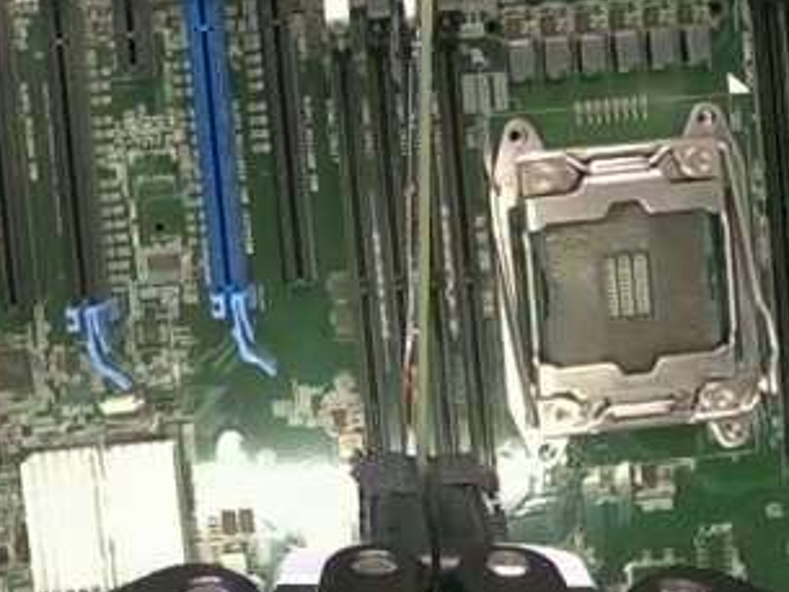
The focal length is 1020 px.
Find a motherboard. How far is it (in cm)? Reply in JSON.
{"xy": [130, 89], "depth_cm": 29.9}
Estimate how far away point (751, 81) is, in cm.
30.4
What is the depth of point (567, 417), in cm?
30.0
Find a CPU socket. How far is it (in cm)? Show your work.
Position in the image: (635, 316)
Edges: (622, 146), (642, 425)
Apparent span = √((642 − 622)² + (425 − 146)²) = 280 px
Real span ≈ 8.3 cm
Depth = focal length × real span ÷ apparent span = 1020 × 8.3 ÷ 280 = 30.2 cm
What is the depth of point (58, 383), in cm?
30.0
